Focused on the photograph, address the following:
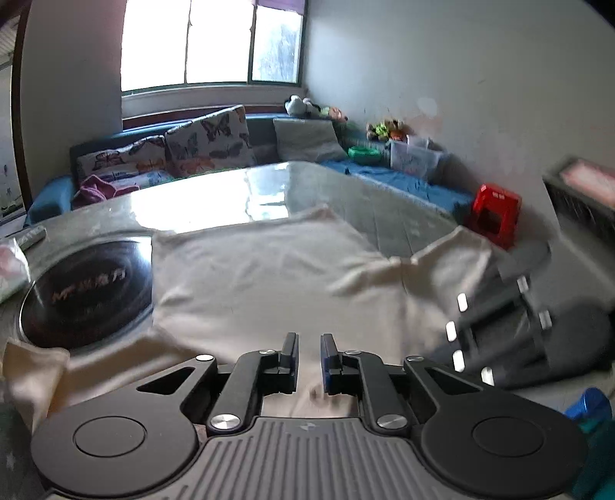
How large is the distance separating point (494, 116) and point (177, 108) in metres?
2.657

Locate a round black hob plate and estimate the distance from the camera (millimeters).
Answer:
(83, 292), 268 millimeters

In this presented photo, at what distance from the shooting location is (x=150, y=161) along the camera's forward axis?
1.530 m

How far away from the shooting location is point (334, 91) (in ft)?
8.509

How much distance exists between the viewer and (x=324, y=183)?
63.5cm

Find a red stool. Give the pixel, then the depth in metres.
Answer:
(495, 215), 1.585 metres

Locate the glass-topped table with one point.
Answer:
(215, 200)

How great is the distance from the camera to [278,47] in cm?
250.6

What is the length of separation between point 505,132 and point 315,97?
2.093 metres

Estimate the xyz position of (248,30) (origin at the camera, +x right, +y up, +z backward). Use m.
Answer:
(-0.636, 2.530, -2.185)

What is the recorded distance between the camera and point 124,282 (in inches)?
11.59

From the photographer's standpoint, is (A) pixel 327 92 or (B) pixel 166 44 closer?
(B) pixel 166 44

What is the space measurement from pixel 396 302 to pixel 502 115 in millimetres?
2110

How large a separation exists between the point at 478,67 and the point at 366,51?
113.0cm

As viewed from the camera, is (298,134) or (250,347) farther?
(298,134)

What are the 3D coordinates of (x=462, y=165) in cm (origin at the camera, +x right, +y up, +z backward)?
(121.3, 82.3, -190.3)

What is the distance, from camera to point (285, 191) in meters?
0.561

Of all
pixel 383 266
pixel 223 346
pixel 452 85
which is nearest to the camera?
pixel 223 346

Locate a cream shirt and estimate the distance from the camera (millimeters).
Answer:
(268, 269), 324 millimeters

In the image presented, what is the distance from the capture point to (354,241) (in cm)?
38.8

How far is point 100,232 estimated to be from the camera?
388 millimetres
